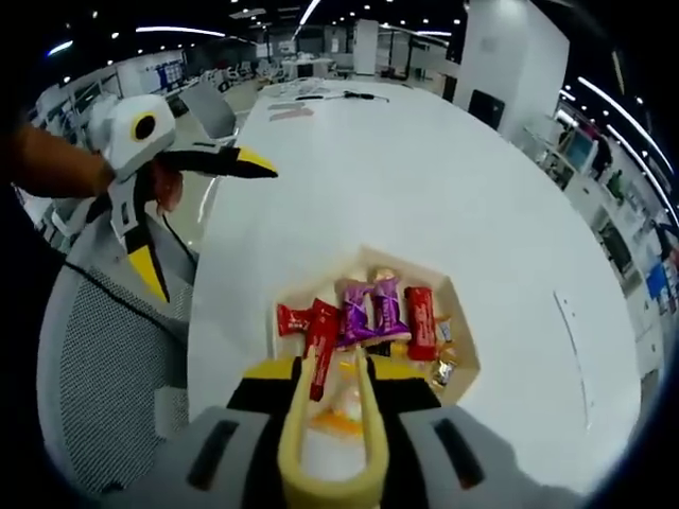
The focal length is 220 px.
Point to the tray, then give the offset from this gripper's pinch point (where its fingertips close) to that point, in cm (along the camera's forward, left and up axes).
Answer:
(464,339), offset (6.9, -12.5, -2.9)

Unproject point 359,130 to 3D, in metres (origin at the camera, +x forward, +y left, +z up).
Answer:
(0.540, -0.067, 0.356)

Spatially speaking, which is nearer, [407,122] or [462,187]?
[462,187]

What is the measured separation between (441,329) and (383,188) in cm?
26.4

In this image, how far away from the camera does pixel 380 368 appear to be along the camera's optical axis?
9.4 centimetres

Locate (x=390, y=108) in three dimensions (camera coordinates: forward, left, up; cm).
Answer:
(72.4, -22.5, 60.6)

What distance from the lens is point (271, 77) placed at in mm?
3781

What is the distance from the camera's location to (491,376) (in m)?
0.190

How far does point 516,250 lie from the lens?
12.13 inches

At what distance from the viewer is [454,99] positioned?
7.160ft

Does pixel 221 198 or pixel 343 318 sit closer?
pixel 343 318

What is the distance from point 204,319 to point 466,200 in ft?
1.585

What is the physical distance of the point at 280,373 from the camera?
0.276ft

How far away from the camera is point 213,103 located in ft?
3.182

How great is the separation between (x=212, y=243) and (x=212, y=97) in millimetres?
1342

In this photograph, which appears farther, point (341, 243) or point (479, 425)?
point (341, 243)

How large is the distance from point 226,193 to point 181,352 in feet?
0.921

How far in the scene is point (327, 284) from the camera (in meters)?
0.245
